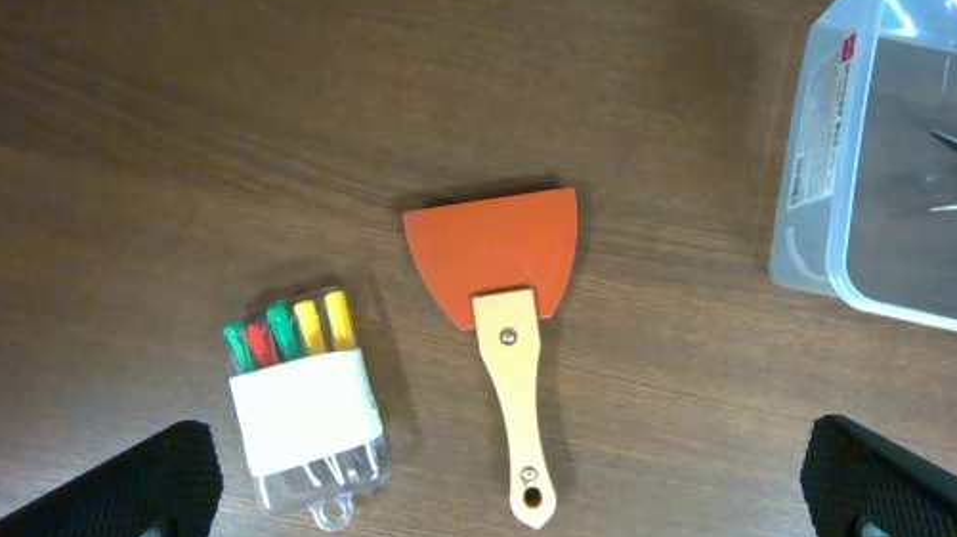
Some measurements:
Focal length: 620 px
Which way should the end effector shift to line up with the orange scraper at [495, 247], left or right? -> left
What lateral offset do the fingertips have to make up to be aligned with the wooden handle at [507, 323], in meters? Use signs: + is left. -> +0.005
Tell me the distance from the camera to the orange scraper. Report lengths in meters. -> 0.350
What's the camera depth reading for the wooden handle, in meters? -> 0.343
